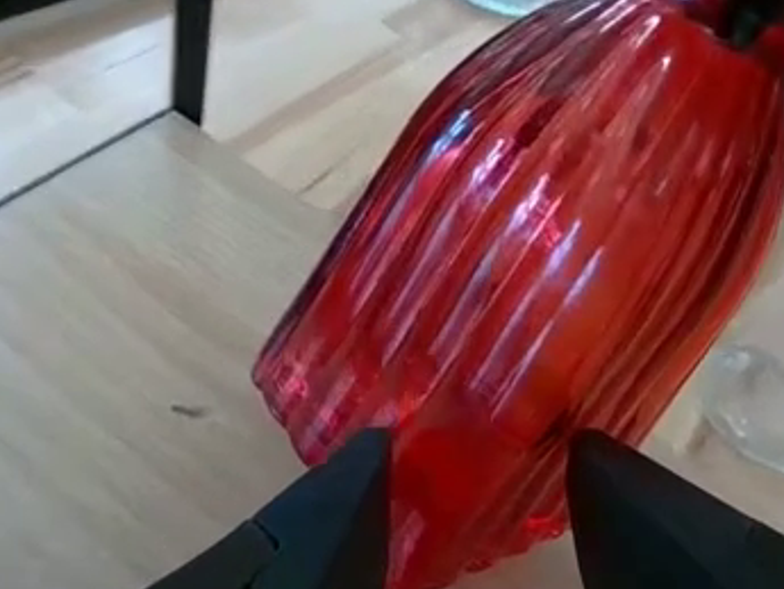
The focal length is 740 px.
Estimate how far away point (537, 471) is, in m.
0.106
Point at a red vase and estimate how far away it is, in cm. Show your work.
Location: (516, 303)
Opposite edges: (429, 95), (740, 297)
Span in the image = sqrt((740 - 429)^2 + (297 - 95)^2) = 371 px
Actual span ≈ 5.4 cm
Distance from the camera = focal length * actual span / span in the image = 740 * 5.4 / 371 = 10.8 cm
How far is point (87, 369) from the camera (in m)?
0.143
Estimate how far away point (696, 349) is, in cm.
10.8
